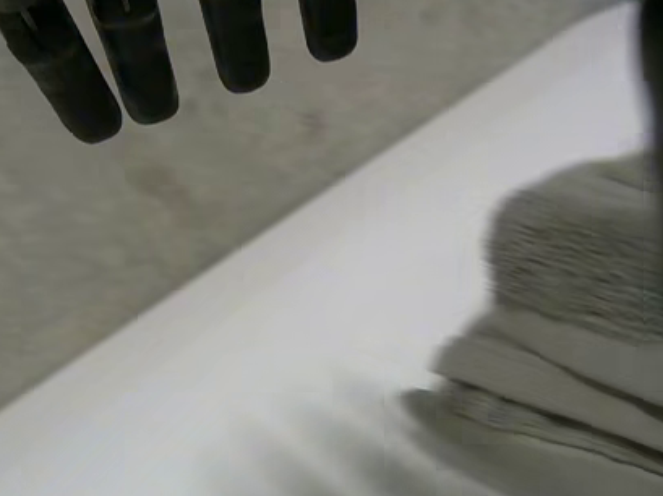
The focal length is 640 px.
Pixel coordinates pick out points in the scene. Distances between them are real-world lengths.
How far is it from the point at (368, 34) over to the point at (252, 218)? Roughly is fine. 10 in
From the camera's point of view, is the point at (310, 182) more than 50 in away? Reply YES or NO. NO
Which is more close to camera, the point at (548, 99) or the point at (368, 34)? the point at (548, 99)
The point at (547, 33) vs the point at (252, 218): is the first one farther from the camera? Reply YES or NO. YES
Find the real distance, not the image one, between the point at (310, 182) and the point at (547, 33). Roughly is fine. 16 in
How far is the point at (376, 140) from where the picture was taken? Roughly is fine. 29 in
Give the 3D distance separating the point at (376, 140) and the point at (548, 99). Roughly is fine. 8 in
